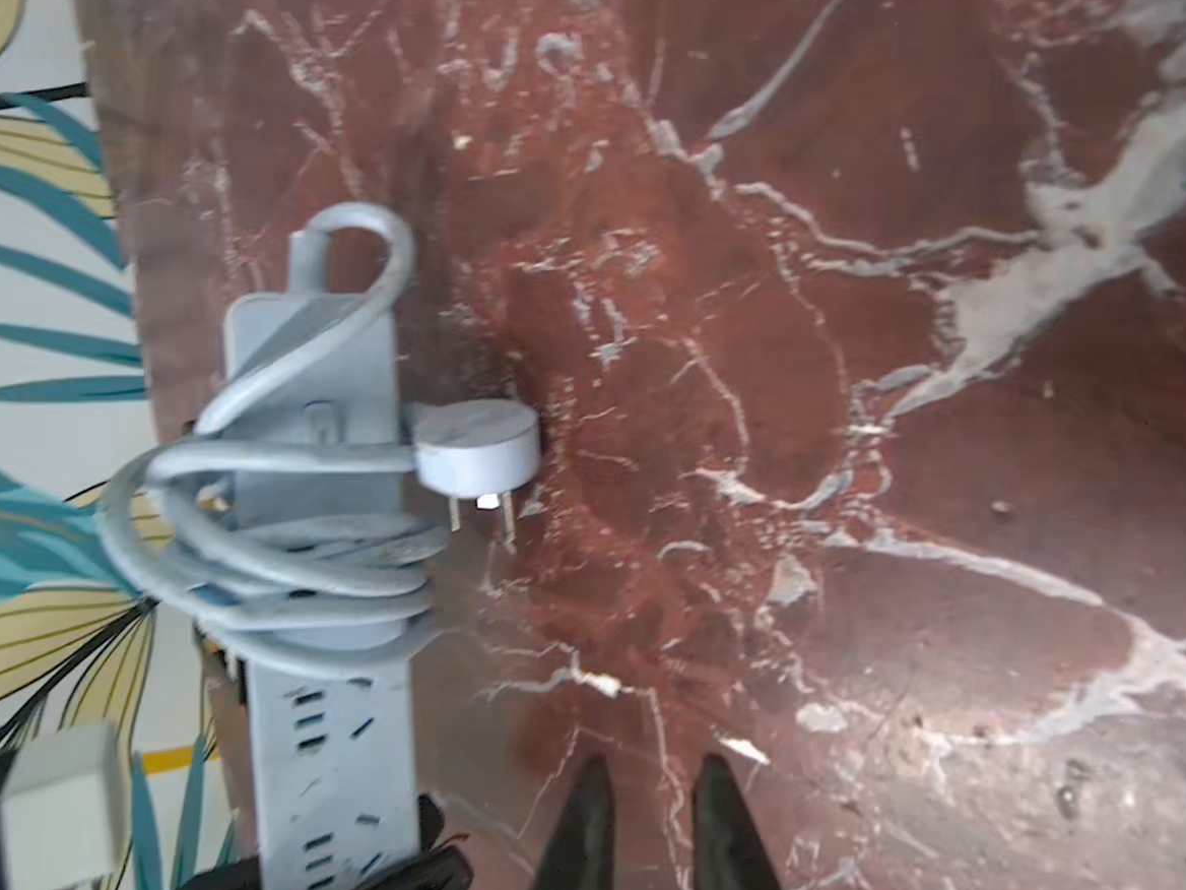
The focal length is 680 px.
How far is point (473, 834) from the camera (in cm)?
28.2
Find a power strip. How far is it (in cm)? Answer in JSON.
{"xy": [331, 740], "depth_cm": 20.2}
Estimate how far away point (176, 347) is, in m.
0.43
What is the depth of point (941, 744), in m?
0.15
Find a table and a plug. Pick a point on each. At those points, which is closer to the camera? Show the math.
Table: at (1060, 432), depth: about 12.5 cm
Plug: at (478, 447), depth: about 19.5 cm
Compare the depths: 12.5 < 19.5
Closer: table
